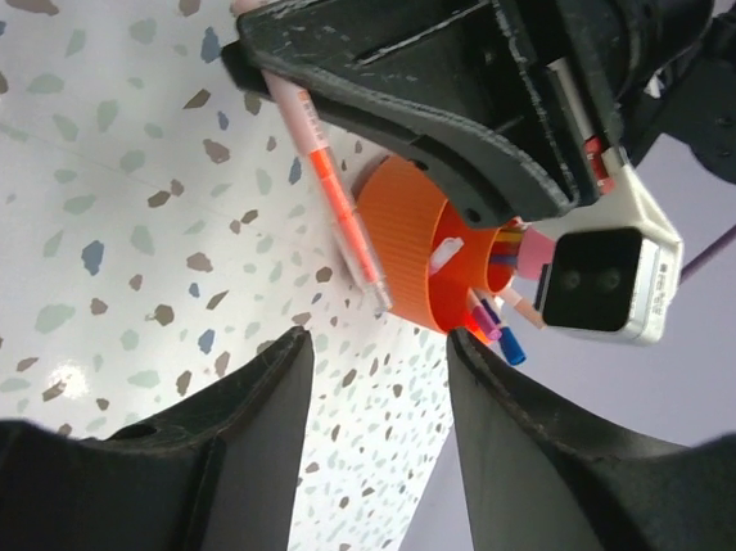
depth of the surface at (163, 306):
321 mm.
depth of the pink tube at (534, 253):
368 mm.
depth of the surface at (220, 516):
65 mm.
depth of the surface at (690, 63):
197 mm.
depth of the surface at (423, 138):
186 mm.
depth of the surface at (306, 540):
543 mm.
